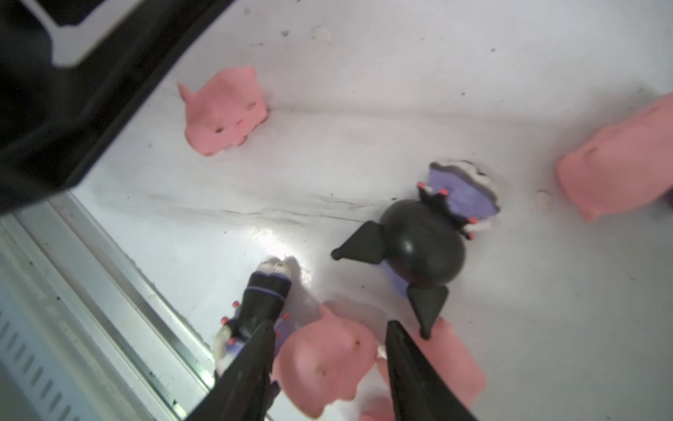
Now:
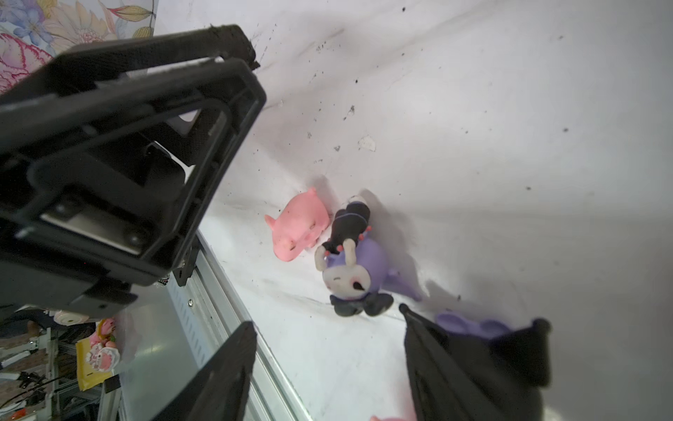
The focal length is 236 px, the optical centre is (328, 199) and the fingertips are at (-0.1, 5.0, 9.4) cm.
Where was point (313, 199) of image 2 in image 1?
[251, 80]
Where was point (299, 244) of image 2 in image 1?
[228, 128]
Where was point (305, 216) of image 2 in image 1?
[240, 94]
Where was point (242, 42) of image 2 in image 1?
out of view
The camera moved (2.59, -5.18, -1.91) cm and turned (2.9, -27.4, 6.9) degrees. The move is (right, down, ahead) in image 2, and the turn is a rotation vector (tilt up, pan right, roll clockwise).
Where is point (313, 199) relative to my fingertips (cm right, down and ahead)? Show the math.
In image 1: (251, 80)
Lens distortion: small
With the camera's turn undone = (251, 80) rotated by (-2.9, 27.4, -6.9) degrees = (355, 103)
Disparity in y = 103 − 199 = -96 px
Pixels from centre = 103 − 199 = -96 px
Depth = (focal length × move down − pixels from centre × move ahead) ÷ disparity = (236 × (-5.18) − (-96) × (-1.91)) ÷ (-96) = (-1222.48 − 183.36) ÷ (-96) = -1405.84 ÷ (-96) = 14.6 cm
Right of the camera = (x − centre x) × depth ÷ focal length = (313 − 328) × 14.6 ÷ 236 = -0.9 cm
Down from the camera = (y − centre y) × depth ÷ focal length = (199 − 199) × 14.6 ÷ 236 = 0.0 cm
Offset = (right, down, depth) − fingertips = (-0.9, 0.0, 14.6) − (-0.1, 5.0, 9.4) = (-0.8, -5.0, 5.2) cm
Between the fingers? no
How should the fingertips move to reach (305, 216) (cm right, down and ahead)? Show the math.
In image 1: (240, 94)
Lens distortion: small
With the camera's turn undone = (240, 94) rotated by (-2.9, 27.4, -6.9) degrees = (347, 118)
Disparity in y = 118 − 216 = -98 px
Pixels from centre = 118 − 199 = -81 px
Depth = (focal length × move down − pixels from centre × move ahead) ÷ disparity = (236 × (-5.18) − (-81) × (-1.91)) ÷ (-98) = (-1222.48 − 154.71) ÷ (-98) = -1377.19 ÷ (-98) = 14.1 cm
Right of the camera = (x − centre x) × depth ÷ focal length = (305 − 328) × 14.1 ÷ 236 = -1.4 cm
Down from the camera = (y − centre y) × depth ÷ focal length = (216 − 199) × 14.1 ÷ 236 = 1.0 cm
Offset = (right, down, depth) − fingertips = (-1.4, 1.0, 14.1) − (-0.1, 5.0, 9.4) = (-1.3, -4.0, 4.7) cm
Between the fingers? no
